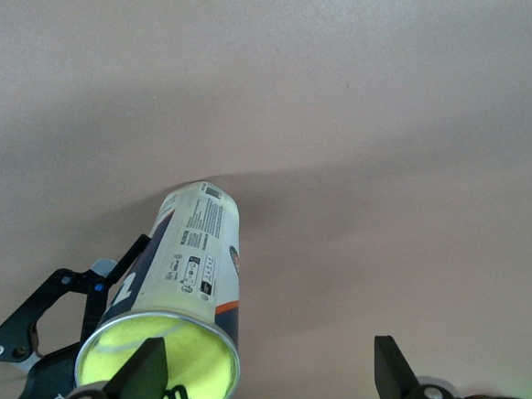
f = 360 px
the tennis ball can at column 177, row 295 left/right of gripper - left
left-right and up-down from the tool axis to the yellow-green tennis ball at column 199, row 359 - left by 1.4 in; down by 0.4 in
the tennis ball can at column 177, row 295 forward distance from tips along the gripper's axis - 0.5 in
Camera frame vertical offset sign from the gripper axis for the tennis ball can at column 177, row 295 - up
